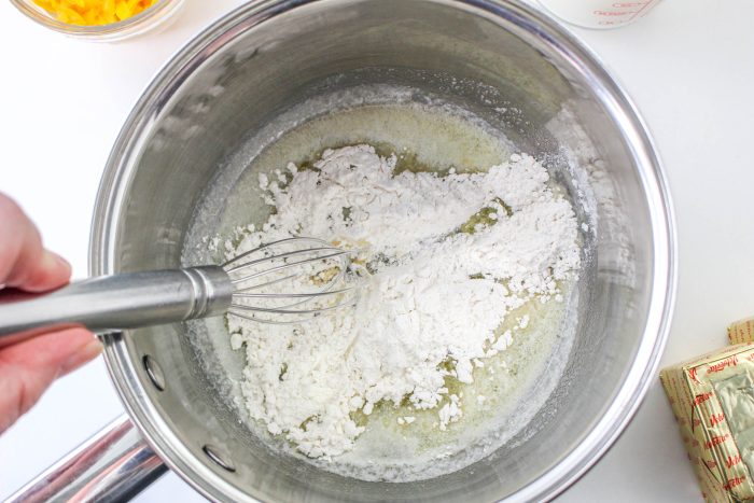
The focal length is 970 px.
the white flour, width
A) 8 centimetres B) 37 centimetres C) 17 centimetres
C
Can I get the width of the melted butter?
A) 17 centimetres B) 25 centimetres
A
how far away is the white flour from the camera in this shot
A) 43 centimetres B) 20 centimetres C) 9 centimetres
A
